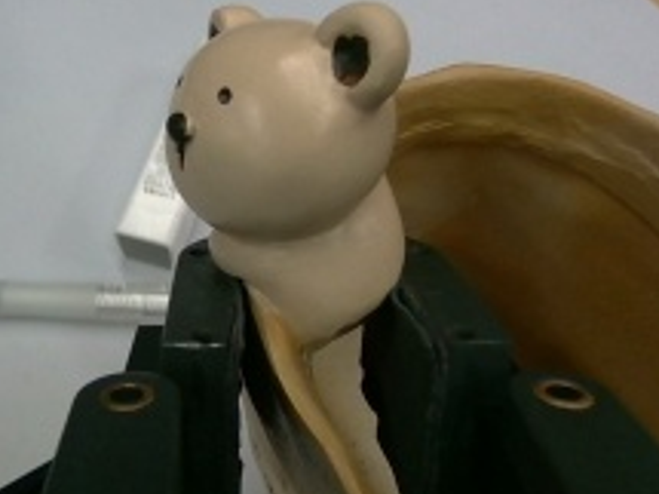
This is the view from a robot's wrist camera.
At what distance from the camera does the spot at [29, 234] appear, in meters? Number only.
0.218
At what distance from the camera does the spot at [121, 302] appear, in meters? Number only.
0.204
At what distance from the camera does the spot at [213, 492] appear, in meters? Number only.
0.073
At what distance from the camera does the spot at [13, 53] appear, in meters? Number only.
0.256
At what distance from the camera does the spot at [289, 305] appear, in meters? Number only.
0.083
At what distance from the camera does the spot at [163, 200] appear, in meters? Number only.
0.207
